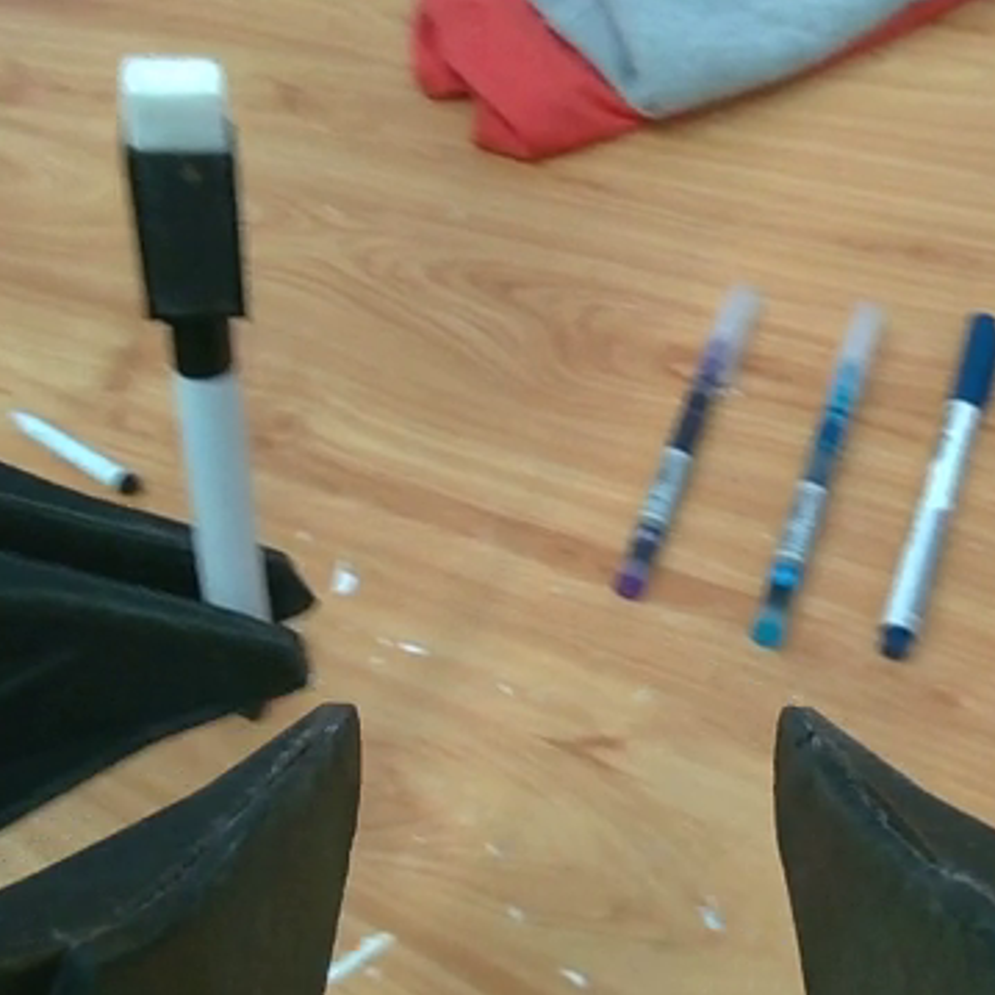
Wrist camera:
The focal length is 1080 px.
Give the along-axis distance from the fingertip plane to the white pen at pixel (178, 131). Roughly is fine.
0.04 meters along the approach axis.

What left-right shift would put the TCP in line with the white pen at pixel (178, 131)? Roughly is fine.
Should be 0.04 meters to the left.

